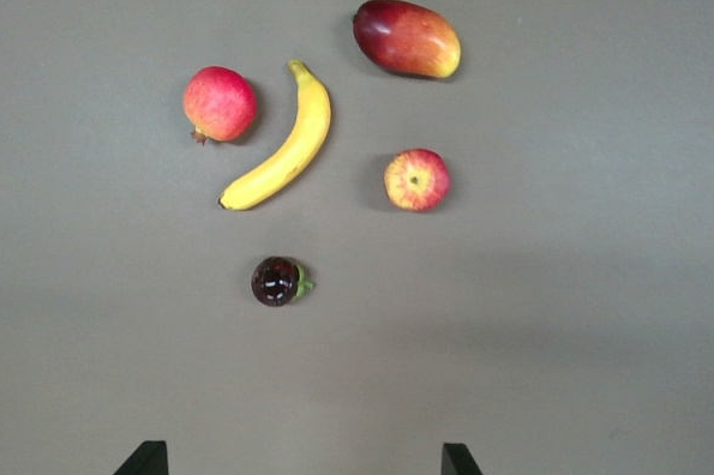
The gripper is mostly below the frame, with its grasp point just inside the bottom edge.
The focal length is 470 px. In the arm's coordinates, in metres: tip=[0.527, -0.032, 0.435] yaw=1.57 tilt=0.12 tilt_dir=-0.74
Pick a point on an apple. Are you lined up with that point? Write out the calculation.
Apple: pixel (417, 180)
Where the gripper would land: (353, 279)
Error right in the picture ≈ 0.073 m
Error up in the picture ≈ 0.119 m
Picture right, in the arm's axes = (cos(yaw), sin(yaw)) = (cos(1.57), sin(1.57)) = (0.001, 1.000)
Picture up, in the arm's axes = (-sin(yaw), cos(yaw)) = (-1.000, 0.001)
Move = error right × picture right + error up × picture up = 0.073 × (0.001, 1.000) + 0.119 × (-1.000, 0.001) = (-0.119, 0.073) m
Goal = tip + move = (0.527, -0.032) + (-0.119, 0.073) = (0.408, 0.041) m
Length of the move = √((-0.119)² + 0.073²) = 0.140 m
Lined up (within 0.02 m)? 0.140 ≥ 0.02, so no
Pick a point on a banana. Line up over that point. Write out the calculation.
Banana: pixel (288, 145)
Where the gripper would land: (353, 279)
Error right in the picture ≈ -0.070 m
Error up in the picture ≈ 0.163 m
Picture right, in the arm's axes = (cos(yaw), sin(yaw)) = (cos(1.57), sin(1.57)) = (0.001, 1.000)
Picture up, in the arm's axes = (-sin(yaw), cos(yaw)) = (-1.000, 0.001)
Move = error right × picture right + error up × picture up = -0.070 × (0.001, 1.000) + 0.163 × (-1.000, 0.001) = (-0.163, -0.070) m
Goal = tip + move = (0.527, -0.032) + (-0.163, -0.070) = (0.364, -0.102) m
Length of the move = √((-0.163)² + (-0.070)²) = 0.177 m
Lined up already (within 0.02 m)? 0.177 ≥ 0.02, so no
